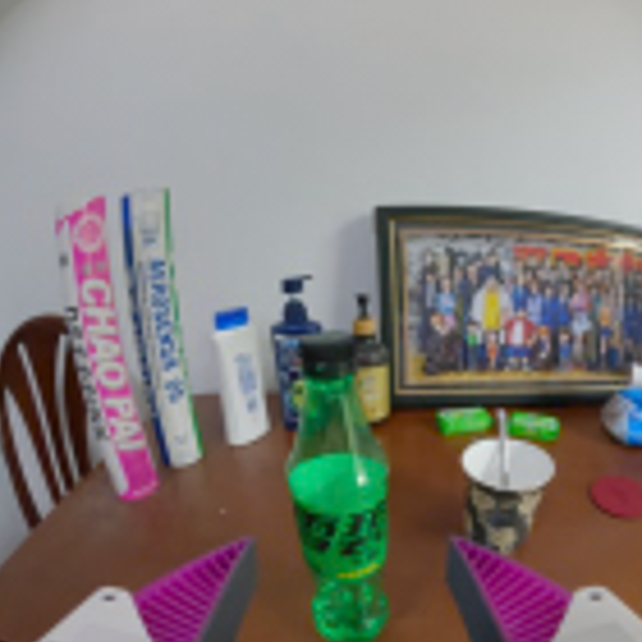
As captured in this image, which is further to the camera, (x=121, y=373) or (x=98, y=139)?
(x=98, y=139)

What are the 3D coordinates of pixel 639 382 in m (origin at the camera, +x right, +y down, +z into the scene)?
(0.493, 0.072, 0.473)

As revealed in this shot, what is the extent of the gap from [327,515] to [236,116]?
0.75m

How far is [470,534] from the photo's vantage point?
0.35 metres

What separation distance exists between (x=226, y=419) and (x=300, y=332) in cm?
17.7

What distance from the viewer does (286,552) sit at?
364 mm

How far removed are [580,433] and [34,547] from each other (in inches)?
32.73

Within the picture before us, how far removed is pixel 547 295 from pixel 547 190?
0.21 m

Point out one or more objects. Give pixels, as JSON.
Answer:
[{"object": "cup", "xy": [511, 483]}]

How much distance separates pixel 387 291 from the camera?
2.185 feet

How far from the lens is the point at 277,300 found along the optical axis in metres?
0.78

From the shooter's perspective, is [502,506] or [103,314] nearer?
[502,506]

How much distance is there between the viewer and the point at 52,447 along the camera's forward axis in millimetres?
742

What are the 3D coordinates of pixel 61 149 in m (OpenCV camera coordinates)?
(-0.651, -0.467, 0.769)

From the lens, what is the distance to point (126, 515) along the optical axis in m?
0.43

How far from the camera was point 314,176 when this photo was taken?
0.72m

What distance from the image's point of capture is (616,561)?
26.6cm

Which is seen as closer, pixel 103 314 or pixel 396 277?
pixel 103 314
